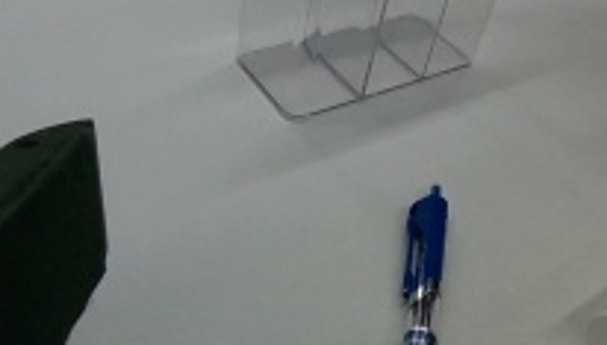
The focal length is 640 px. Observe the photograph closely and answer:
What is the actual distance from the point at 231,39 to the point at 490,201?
6.41 inches

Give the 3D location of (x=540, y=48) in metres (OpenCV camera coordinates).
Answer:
(0.148, -0.077, 0.389)

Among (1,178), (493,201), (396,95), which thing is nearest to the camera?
(1,178)

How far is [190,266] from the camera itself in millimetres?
241

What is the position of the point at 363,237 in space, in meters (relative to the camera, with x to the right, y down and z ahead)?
(0.025, 0.026, 0.261)

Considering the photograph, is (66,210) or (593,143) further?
(593,143)

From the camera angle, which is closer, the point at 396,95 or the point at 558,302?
the point at 558,302

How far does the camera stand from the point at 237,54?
32.7cm

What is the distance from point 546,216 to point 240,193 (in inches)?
5.33

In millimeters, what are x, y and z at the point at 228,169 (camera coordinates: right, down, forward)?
(-32, -2, 279)

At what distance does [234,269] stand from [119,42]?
0.509 ft

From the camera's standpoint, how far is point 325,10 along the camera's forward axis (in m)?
0.265

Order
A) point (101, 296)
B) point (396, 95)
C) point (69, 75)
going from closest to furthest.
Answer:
point (101, 296) < point (69, 75) < point (396, 95)

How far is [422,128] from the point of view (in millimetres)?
317

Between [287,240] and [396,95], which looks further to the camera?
[396,95]

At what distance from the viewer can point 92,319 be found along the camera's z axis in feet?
0.723

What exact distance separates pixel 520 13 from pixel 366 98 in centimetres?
16.2

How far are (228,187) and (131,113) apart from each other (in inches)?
2.46

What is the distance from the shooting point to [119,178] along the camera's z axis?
10.51 inches

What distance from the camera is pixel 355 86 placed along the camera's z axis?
31.2 cm

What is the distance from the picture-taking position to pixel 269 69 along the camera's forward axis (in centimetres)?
30.1

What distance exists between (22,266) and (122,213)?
0.187 m

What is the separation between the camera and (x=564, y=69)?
37.6cm
